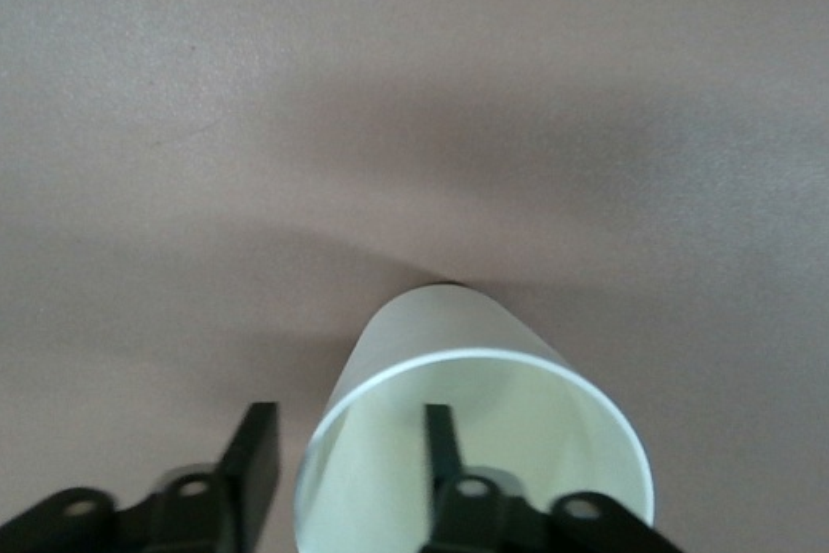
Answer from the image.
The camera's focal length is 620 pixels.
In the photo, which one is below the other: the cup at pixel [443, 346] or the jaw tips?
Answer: The jaw tips.
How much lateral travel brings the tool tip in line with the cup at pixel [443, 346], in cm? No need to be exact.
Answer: 2 cm to the right.
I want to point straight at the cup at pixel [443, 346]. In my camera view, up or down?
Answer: Up.
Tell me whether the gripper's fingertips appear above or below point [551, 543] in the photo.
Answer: Above.
